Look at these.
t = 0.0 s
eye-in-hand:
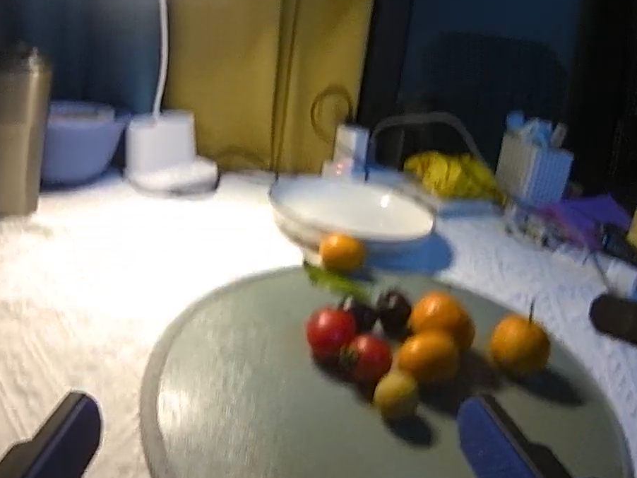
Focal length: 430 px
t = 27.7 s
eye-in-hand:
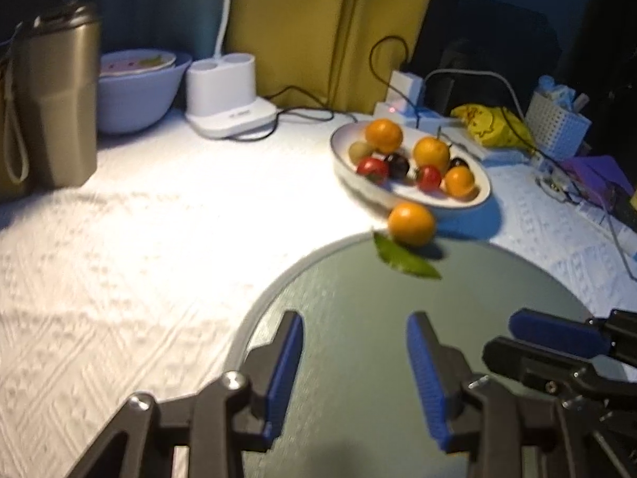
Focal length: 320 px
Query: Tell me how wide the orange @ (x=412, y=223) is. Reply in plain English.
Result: Looks like 3.9 cm.
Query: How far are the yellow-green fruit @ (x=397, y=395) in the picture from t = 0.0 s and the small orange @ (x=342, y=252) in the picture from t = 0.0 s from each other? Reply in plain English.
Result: I get 15.9 cm.
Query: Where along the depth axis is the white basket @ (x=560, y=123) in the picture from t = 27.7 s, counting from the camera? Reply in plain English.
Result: Close to 45.3 cm.
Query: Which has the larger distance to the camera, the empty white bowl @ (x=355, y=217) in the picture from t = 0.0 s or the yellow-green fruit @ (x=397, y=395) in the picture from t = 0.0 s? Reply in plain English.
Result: The empty white bowl, I'd say.
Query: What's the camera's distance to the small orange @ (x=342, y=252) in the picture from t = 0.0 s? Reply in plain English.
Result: That's 34.8 cm.
